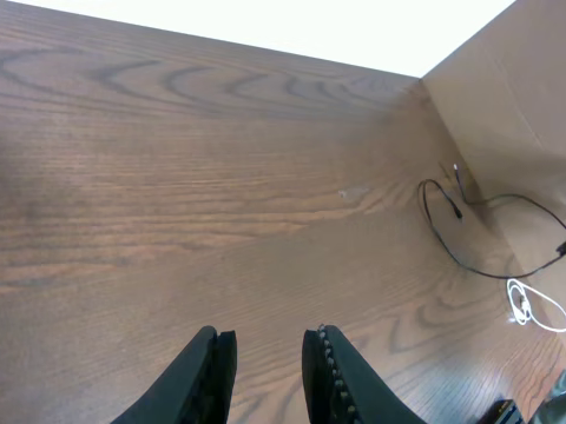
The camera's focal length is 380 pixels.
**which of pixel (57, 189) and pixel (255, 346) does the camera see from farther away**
Pixel (255, 346).

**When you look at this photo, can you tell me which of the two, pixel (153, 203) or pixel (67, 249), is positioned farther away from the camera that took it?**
Pixel (153, 203).

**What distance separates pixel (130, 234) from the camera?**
41.5 cm.

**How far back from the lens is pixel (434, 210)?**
82.6 cm.

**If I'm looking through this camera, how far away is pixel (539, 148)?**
90.0 cm.

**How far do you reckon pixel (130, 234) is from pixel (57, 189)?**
8.7 cm.

